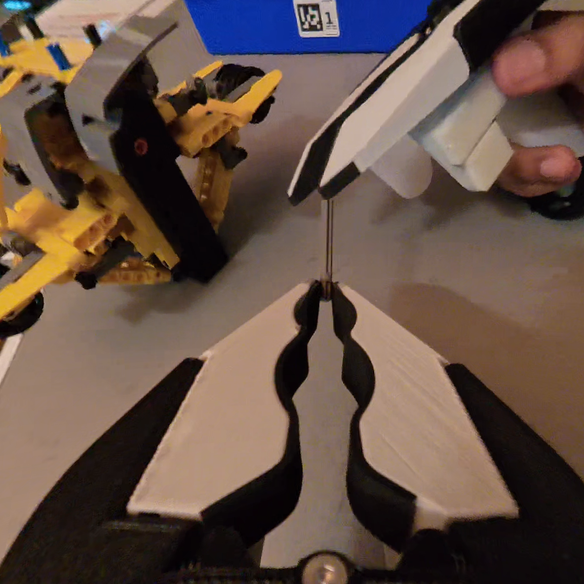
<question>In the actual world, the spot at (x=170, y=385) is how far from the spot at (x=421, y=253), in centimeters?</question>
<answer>approximately 18.0 centimeters</answer>
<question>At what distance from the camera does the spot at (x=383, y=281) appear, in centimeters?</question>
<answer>approximately 22.4 centimeters</answer>
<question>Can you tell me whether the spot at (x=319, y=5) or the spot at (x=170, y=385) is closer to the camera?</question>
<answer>the spot at (x=170, y=385)</answer>
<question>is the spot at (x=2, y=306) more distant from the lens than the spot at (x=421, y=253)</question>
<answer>no</answer>
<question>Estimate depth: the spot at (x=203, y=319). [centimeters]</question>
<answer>approximately 23.9 centimeters</answer>
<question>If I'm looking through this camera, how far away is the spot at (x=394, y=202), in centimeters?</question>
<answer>approximately 26.2 centimeters</answer>
